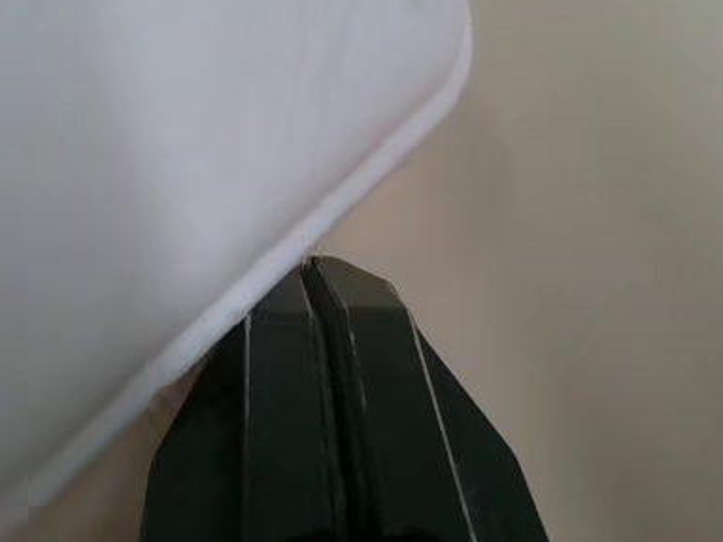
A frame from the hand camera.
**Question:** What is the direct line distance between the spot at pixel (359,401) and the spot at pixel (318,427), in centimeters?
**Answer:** 0.4 cm

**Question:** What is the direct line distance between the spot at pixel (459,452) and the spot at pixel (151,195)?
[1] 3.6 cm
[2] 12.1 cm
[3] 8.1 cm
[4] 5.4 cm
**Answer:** [1] 3.6 cm

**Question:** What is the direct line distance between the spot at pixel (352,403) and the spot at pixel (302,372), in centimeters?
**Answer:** 0.5 cm

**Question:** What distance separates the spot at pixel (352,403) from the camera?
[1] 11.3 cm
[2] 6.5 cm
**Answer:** [2] 6.5 cm

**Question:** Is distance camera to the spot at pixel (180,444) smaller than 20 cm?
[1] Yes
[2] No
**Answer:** [1] Yes

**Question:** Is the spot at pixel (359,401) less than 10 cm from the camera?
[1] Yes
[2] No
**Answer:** [1] Yes

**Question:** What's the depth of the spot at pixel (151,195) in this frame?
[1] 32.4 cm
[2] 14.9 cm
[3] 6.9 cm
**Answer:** [3] 6.9 cm

